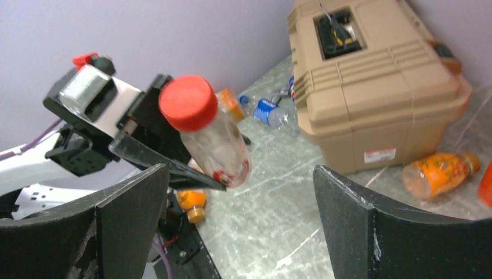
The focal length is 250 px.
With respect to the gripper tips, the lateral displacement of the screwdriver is 0.181 m right.
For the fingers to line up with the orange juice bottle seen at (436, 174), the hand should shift 0.312 m right.
